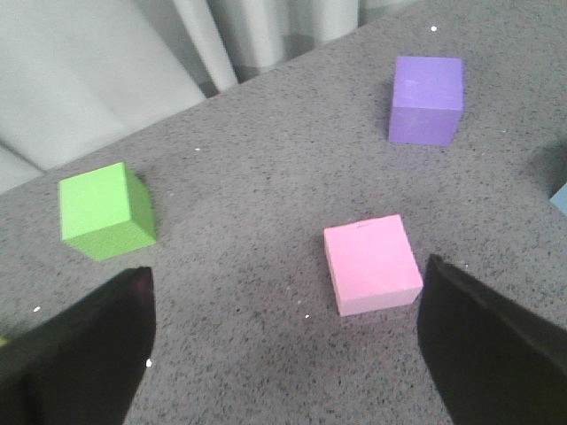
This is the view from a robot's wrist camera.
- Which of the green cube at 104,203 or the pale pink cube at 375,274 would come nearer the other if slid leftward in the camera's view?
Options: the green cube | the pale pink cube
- the pale pink cube
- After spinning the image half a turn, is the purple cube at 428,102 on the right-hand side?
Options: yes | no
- no
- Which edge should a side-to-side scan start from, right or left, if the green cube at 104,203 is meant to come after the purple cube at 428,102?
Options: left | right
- right
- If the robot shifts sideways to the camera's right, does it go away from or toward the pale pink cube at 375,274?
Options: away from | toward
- toward
